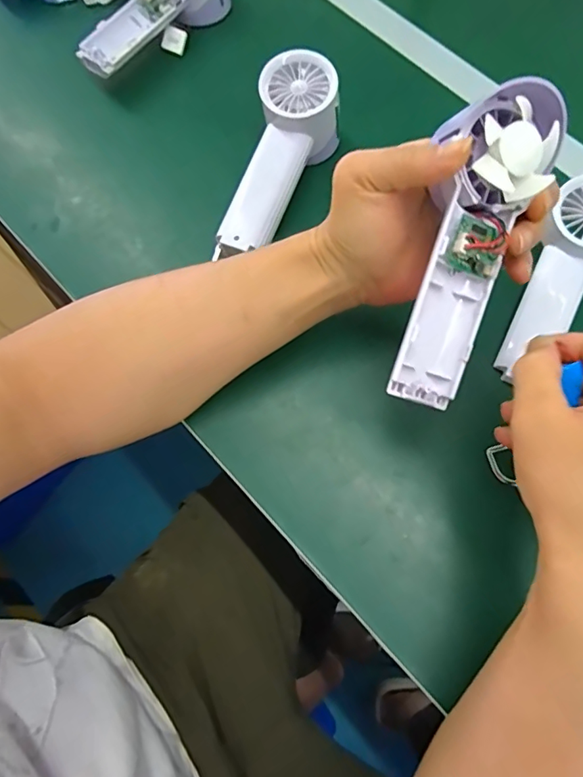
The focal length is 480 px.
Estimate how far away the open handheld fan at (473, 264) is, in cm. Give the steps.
Edges: (513, 79), (431, 407)
Real size ≈ 19.0 cm
Size in the image = √((513 − 431)² + (407 − 79)²) = 338 px
Distance from the camera = focal length × real size ÷ size in the image = 480 × 19.0 ÷ 338 = 27.0 cm
